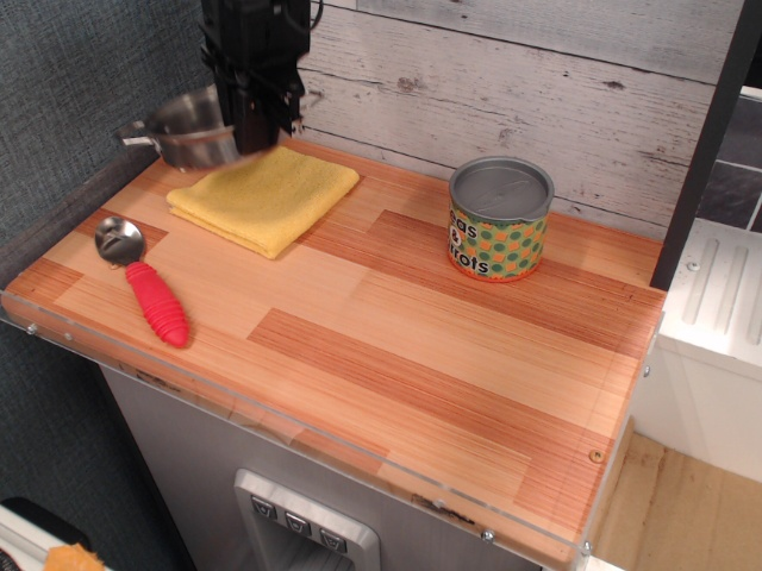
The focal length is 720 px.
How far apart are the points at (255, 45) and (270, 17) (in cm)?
1.8
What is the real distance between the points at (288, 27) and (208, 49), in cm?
7.0
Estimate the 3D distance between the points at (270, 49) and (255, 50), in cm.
1.1
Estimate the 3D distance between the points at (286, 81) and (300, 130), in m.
0.029
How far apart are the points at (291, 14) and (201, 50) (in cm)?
8.0
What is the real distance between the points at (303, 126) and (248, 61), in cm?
4.7
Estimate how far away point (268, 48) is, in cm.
41.7
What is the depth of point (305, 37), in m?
0.430
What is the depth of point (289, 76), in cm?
41.5
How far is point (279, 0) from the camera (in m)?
0.402
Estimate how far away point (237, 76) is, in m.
0.443
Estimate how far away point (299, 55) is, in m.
0.433
